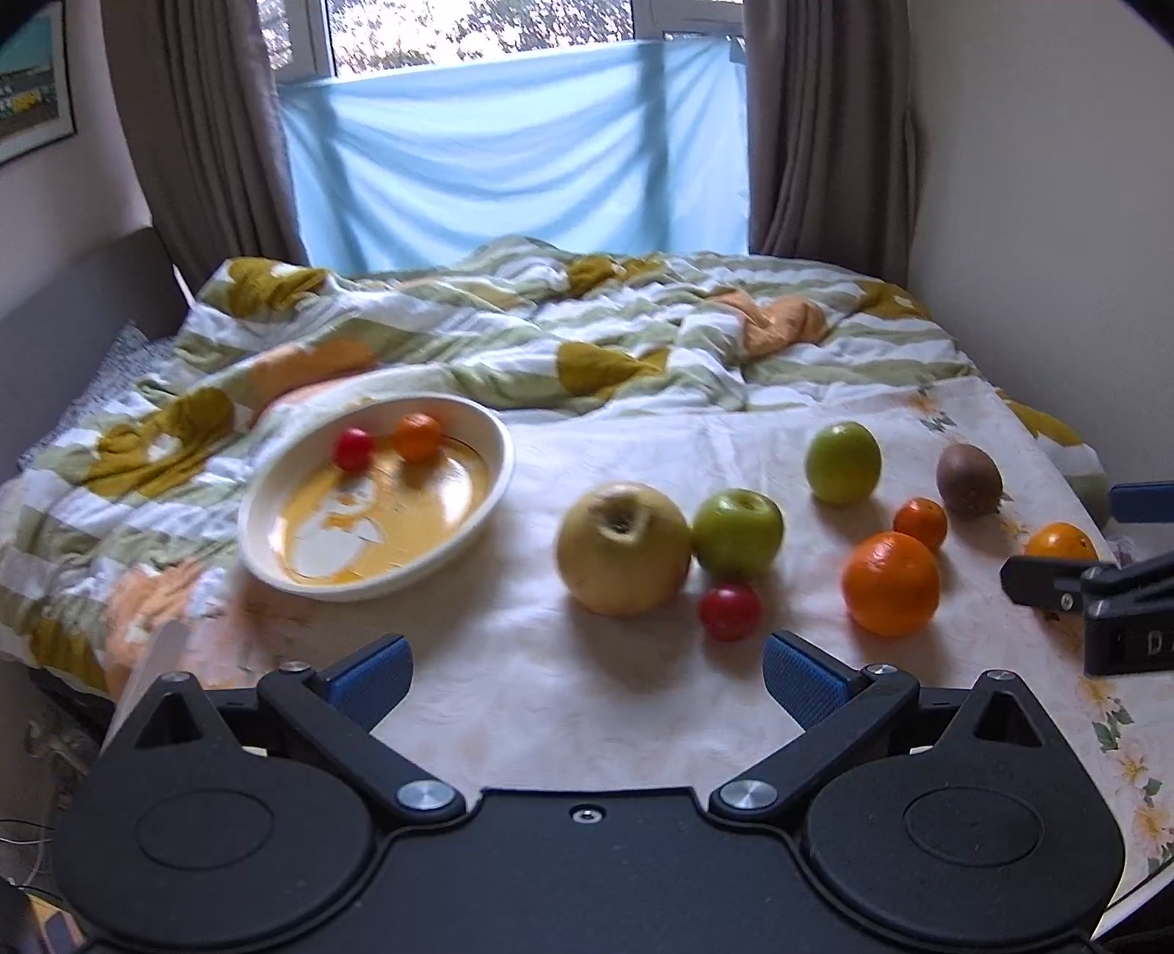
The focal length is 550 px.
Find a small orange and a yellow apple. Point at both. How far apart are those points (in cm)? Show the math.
Small orange: pixel (417, 437), depth ≈ 36.7 cm
Yellow apple: pixel (622, 547), depth ≈ 25.1 cm
Difference in the image plane ≈ 15.1 cm
Depth difference = 36.7 - 25.1 = 11.6 cm
Total distance = √(difference in the image plane² + depth difference²) = √(15.1² + 11.6²) = 19.0 cm
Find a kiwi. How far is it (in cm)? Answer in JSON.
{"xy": [969, 479], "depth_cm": 29.2}
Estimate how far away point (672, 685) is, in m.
0.249
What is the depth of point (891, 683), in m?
0.086
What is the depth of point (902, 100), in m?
0.866
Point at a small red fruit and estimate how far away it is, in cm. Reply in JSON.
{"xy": [354, 448], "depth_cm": 37.1}
